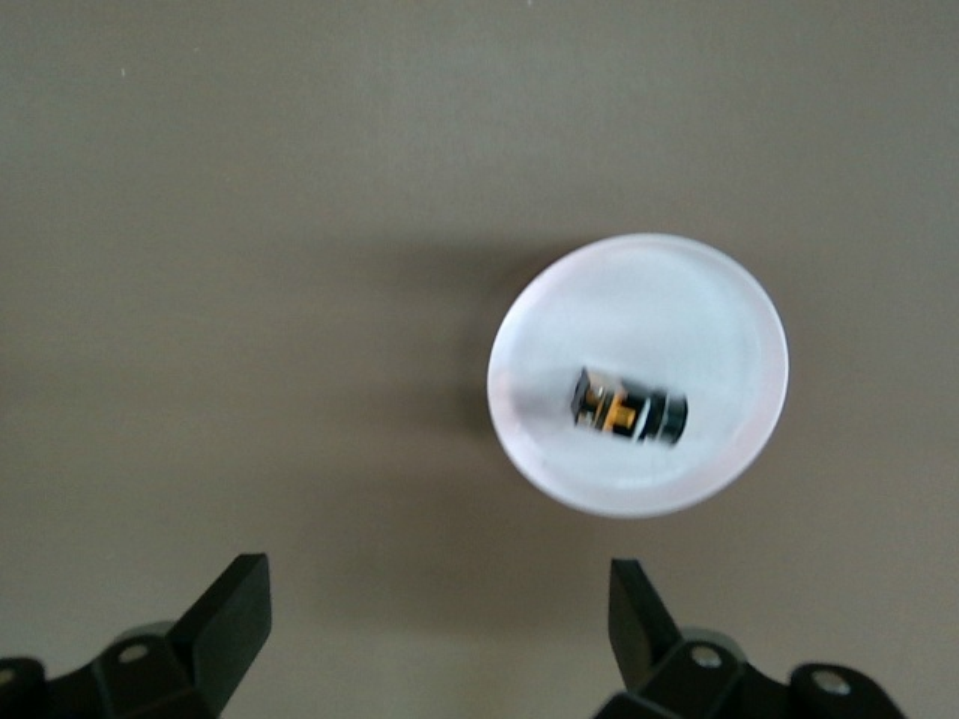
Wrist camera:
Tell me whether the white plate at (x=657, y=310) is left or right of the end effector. Right
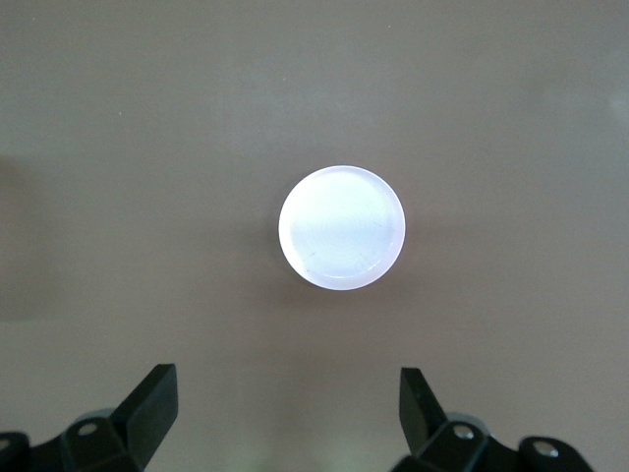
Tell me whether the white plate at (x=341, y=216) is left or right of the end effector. Right
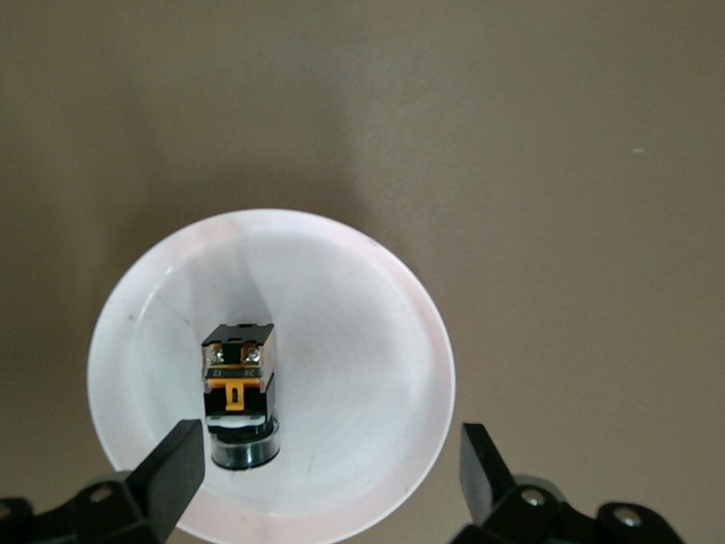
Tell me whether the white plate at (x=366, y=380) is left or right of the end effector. Right
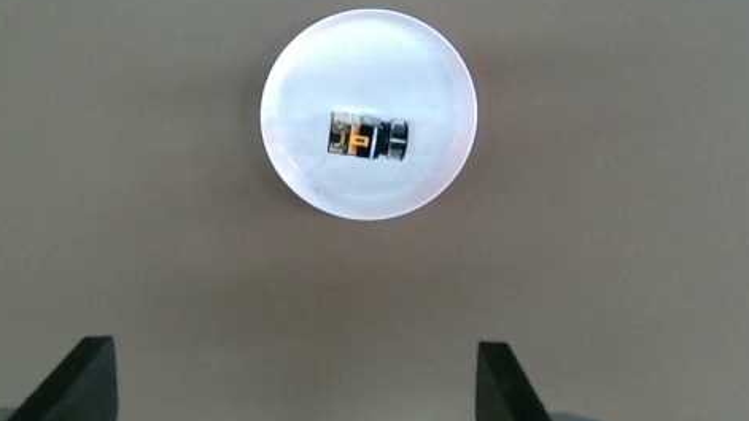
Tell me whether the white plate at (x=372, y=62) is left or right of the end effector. Right
